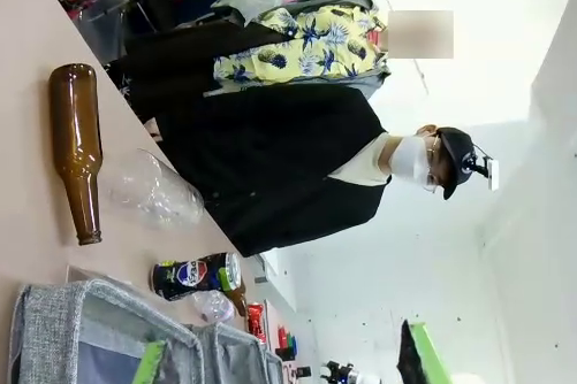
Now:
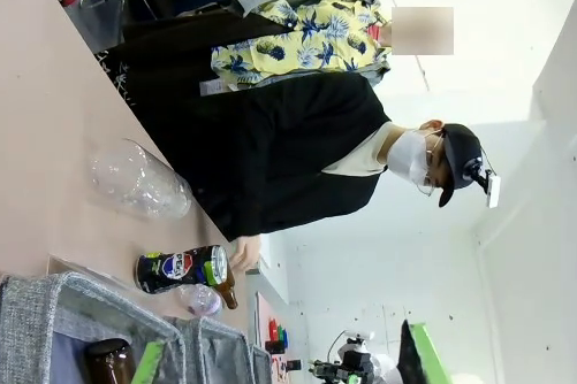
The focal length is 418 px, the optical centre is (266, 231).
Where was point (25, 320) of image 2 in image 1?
[50, 327]
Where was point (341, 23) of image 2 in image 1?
[341, 29]
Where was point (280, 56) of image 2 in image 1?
[282, 65]
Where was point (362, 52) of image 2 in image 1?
[362, 57]
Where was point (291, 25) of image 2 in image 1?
[292, 33]
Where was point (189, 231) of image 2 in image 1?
[201, 240]
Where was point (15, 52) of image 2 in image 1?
[29, 65]
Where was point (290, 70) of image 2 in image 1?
[292, 78]
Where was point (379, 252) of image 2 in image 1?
[384, 256]
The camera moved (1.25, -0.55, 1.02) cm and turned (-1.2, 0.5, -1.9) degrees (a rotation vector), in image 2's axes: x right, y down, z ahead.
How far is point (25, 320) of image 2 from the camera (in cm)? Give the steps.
Same point in image 1: (50, 327)
Lens distortion: too large to triangulate
Depth by eye: about 27.8 cm
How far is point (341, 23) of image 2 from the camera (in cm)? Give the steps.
Same point in image 1: (341, 29)
Lens distortion: too large to triangulate
Depth by eye: about 120.3 cm
